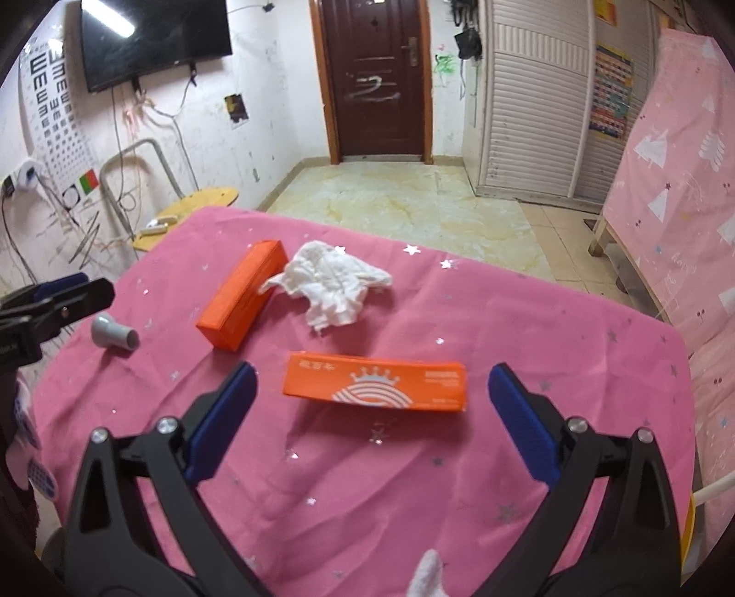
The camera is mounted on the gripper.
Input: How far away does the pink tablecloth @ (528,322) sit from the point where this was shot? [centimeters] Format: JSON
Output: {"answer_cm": 17.2}
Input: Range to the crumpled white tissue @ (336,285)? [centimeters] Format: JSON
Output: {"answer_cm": 18.5}
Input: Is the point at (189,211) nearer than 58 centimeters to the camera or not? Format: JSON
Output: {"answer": false}
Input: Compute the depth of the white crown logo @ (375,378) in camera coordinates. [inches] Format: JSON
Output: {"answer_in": 5.3}
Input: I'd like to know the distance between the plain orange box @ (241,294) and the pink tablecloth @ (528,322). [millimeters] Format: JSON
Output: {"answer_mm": 194}
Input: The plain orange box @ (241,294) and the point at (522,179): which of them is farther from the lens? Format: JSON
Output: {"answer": "point at (522,179)"}
